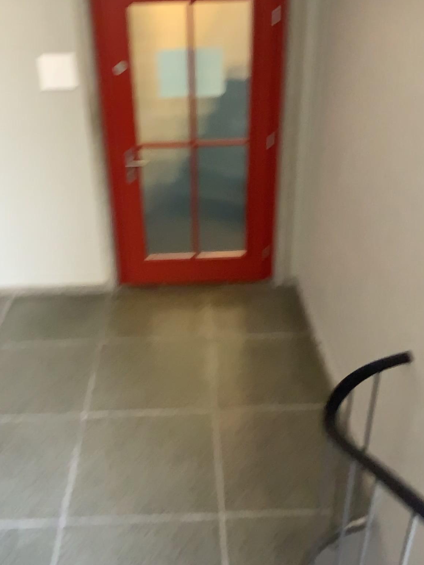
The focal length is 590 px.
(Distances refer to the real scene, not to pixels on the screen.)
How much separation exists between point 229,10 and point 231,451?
8.46 feet

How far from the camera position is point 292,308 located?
421 centimetres

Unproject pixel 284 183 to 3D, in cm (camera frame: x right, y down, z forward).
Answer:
(51, -69, 410)

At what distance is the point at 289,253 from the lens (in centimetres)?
424

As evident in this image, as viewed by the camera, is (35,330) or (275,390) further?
(35,330)

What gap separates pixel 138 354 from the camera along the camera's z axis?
375cm

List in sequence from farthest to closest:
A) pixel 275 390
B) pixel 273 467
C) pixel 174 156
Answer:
pixel 174 156, pixel 275 390, pixel 273 467

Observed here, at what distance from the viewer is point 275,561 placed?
252 centimetres

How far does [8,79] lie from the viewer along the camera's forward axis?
11.8 ft

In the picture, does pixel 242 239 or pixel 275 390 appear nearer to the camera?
pixel 275 390

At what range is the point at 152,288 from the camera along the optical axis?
4.44 m

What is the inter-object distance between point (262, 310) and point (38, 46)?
2288mm

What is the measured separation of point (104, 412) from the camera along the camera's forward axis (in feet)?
10.8

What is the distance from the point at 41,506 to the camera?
276 centimetres

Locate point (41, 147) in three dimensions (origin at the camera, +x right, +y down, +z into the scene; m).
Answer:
(-1.13, -0.89, 3.83)

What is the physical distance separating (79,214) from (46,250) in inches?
14.9

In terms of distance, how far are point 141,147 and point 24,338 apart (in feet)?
4.93

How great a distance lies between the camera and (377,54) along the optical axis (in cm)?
238

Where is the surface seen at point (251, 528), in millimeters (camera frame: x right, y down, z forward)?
(173, 1091, 2650)

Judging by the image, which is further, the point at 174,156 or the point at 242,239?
the point at 242,239

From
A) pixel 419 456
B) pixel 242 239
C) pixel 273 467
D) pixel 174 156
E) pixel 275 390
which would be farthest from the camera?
pixel 242 239

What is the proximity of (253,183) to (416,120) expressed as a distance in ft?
6.89

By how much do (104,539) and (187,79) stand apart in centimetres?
271
